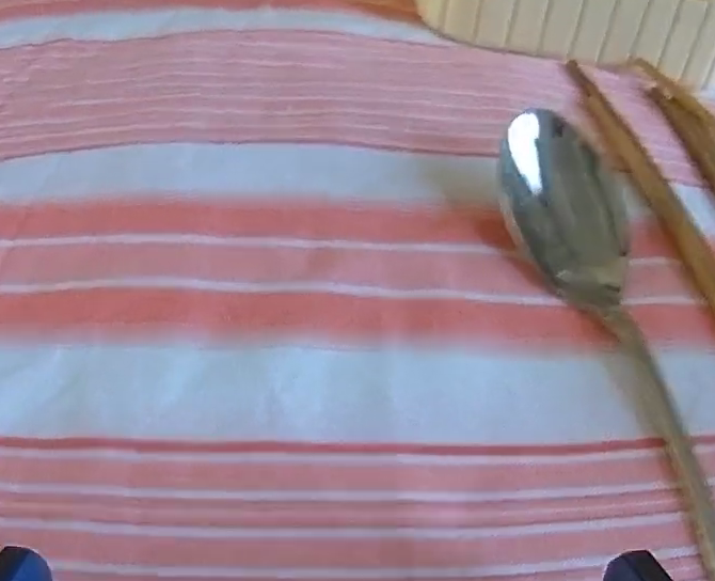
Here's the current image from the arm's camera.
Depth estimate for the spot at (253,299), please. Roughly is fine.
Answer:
About 16 centimetres.
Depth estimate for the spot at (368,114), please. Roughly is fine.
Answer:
About 22 centimetres.
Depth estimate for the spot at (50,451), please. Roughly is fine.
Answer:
About 13 centimetres.
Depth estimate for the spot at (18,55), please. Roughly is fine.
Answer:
About 24 centimetres.
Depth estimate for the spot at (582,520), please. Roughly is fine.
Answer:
About 13 centimetres.
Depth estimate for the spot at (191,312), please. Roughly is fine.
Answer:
About 16 centimetres.
